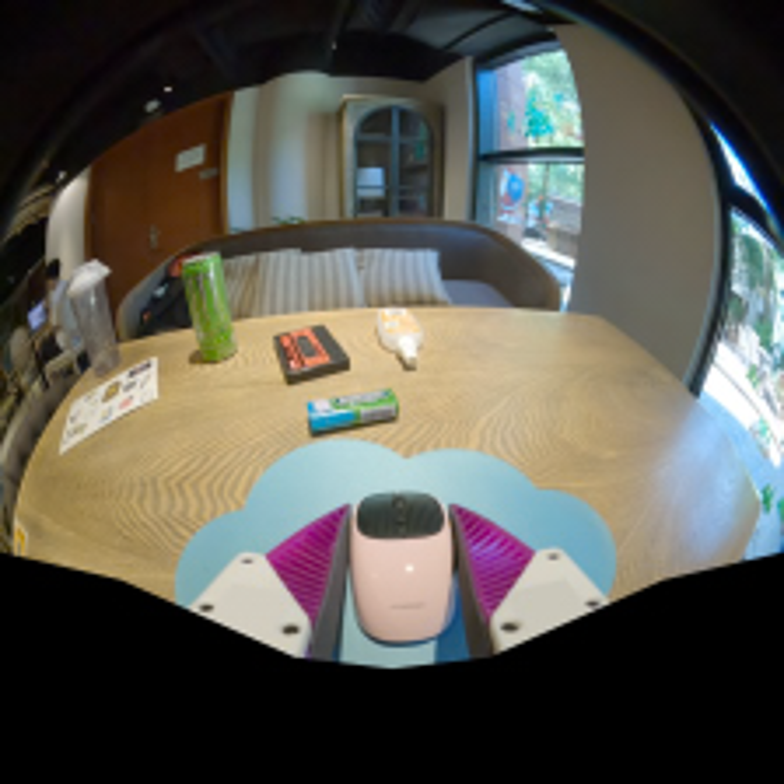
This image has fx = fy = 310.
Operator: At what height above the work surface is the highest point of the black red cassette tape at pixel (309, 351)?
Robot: 1.7 cm
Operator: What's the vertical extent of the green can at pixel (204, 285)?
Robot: 14.3 cm
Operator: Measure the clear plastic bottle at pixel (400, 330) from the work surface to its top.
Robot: 2.4 cm
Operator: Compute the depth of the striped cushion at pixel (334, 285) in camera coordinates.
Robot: 107.8 cm
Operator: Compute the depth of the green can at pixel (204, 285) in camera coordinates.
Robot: 32.0 cm
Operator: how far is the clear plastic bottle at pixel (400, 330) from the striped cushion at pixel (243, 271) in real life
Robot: 110.4 cm
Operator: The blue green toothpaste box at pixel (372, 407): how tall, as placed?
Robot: 2.2 cm
